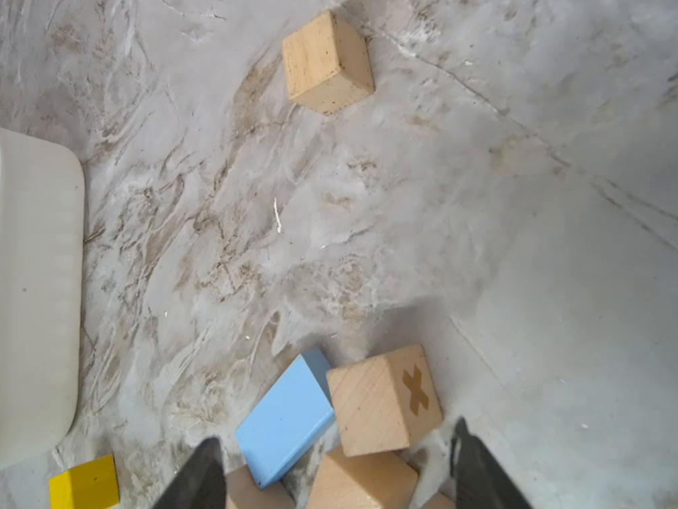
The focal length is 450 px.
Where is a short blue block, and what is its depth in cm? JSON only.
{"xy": [290, 417], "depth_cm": 20.7}
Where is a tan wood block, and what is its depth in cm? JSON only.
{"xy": [325, 49], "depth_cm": 19.5}
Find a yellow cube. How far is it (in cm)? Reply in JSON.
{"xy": [84, 487], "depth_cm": 29.0}
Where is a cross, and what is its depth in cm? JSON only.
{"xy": [419, 400], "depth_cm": 17.1}
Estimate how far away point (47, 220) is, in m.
0.329
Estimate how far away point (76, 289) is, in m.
0.345
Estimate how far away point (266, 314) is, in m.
0.241
